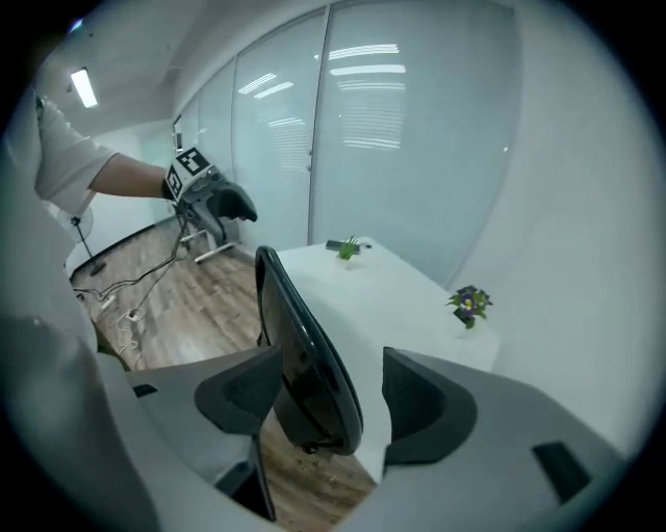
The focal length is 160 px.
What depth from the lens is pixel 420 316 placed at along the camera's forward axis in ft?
1.449

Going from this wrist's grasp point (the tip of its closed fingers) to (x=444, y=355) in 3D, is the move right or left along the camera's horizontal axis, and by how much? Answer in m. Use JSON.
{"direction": "right", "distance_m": 0.307}

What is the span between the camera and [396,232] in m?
0.928

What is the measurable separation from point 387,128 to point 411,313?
92.7 centimetres

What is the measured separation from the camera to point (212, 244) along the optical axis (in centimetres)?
180.7

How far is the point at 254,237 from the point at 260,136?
1099 mm

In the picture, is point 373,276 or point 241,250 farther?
point 241,250

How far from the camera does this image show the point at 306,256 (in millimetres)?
645

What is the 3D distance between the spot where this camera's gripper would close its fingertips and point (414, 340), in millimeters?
377

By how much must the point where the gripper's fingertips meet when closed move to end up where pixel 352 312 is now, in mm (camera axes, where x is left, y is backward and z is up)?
(-62, -332, -68)

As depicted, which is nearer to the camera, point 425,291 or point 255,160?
point 425,291

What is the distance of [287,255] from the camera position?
0.635 metres

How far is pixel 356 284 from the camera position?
0.536 m

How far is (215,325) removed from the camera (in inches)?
43.63

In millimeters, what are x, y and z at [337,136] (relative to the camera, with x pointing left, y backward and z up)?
(-29, -799, 829)

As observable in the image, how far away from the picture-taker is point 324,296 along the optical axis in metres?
0.475

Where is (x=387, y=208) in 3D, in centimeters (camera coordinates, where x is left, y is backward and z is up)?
(-33.2, -88.7, 37.5)

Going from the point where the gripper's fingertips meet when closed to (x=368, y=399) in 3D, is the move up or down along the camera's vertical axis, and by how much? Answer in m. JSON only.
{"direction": "down", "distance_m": 0.208}

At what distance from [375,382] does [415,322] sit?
0.223m

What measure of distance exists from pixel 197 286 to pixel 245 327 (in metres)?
0.884

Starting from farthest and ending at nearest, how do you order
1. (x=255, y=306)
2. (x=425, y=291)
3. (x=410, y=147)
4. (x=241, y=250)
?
1. (x=241, y=250)
2. (x=255, y=306)
3. (x=410, y=147)
4. (x=425, y=291)

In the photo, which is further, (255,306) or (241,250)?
(241,250)

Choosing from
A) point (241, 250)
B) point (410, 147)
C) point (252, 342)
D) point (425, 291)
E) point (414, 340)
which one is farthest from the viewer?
point (241, 250)

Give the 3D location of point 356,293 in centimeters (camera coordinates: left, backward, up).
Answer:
(-7.6, -50.0, -7.6)

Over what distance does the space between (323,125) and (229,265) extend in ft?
5.906

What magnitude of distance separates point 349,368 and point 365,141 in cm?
106.1

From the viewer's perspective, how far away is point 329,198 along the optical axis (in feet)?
3.447
